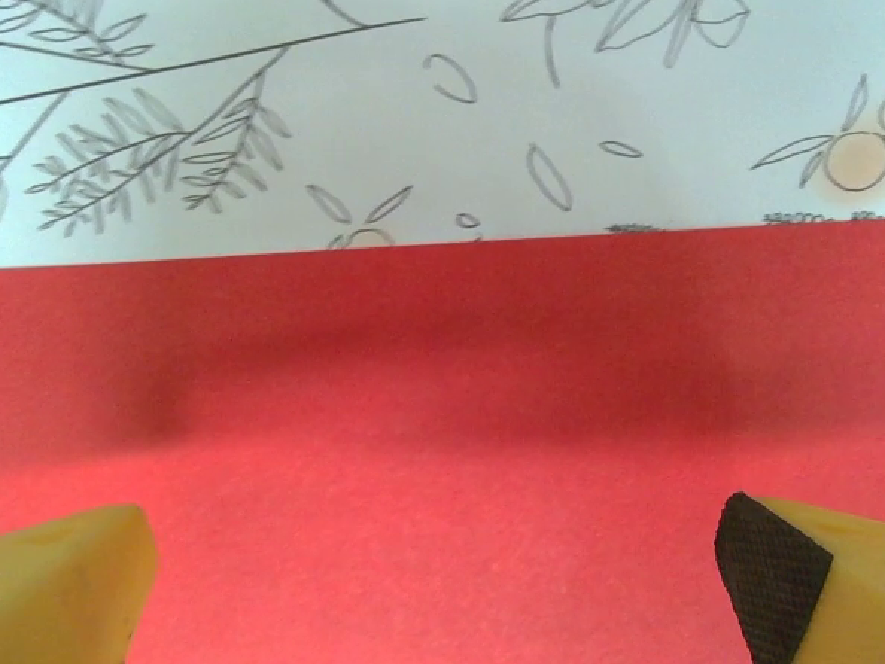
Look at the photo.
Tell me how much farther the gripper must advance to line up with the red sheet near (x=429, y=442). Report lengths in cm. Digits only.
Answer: 2.1
